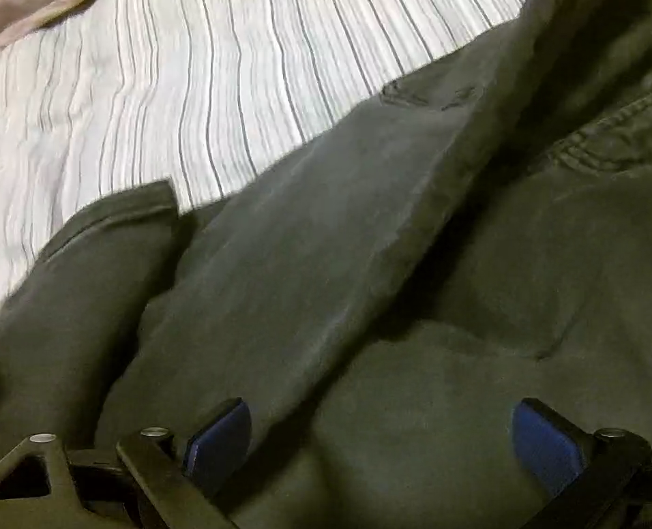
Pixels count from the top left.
I need to know which is nearer the camera, point (284, 16) or point (627, 346).
[A] point (284, 16)
[B] point (627, 346)
[B]
I need to know which is nearer the camera, point (625, 33) or the striped white bedsheet at pixel (174, 37).
[A] the striped white bedsheet at pixel (174, 37)
[B] point (625, 33)
[B]
I need to know which is nearer the camera, point (507, 172) or point (262, 8).
[A] point (262, 8)
[B] point (507, 172)
[B]
Camera-to-point (629, 1) range?
[A] 3.5 in
[B] 16.9 in
[C] 7.7 in
[C]
Say the depth of point (453, 294).
[A] 8.0 in
[B] 13.4 in
[A]
